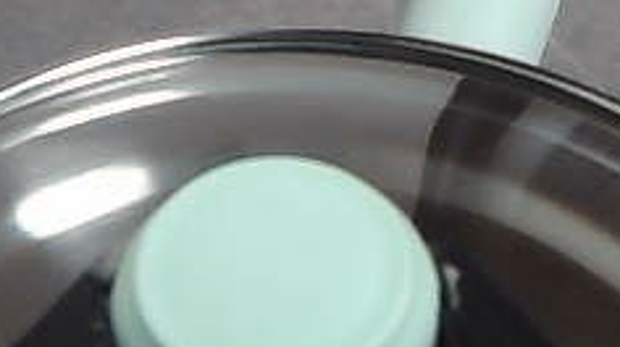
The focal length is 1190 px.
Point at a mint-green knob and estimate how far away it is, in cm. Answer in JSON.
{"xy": [277, 287], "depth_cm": 10.7}
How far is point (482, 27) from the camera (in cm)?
23.8
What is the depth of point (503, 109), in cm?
19.0
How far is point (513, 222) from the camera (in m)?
0.186
